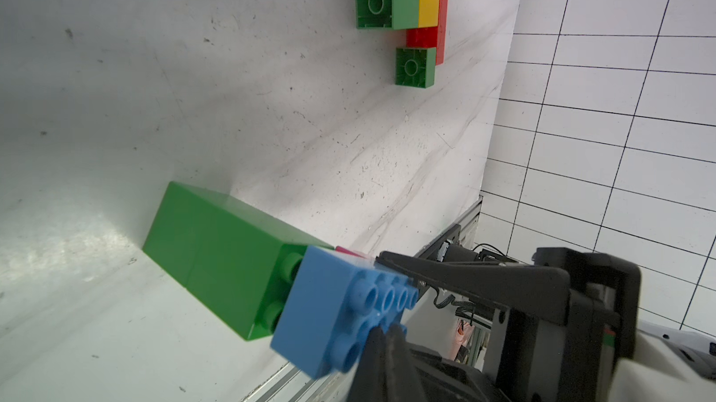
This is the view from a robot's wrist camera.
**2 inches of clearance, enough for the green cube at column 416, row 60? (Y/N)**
Y

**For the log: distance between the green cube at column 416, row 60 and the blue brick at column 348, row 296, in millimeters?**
224

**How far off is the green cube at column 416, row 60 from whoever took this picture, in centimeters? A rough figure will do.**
27

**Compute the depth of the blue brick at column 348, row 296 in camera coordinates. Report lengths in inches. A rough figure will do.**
4

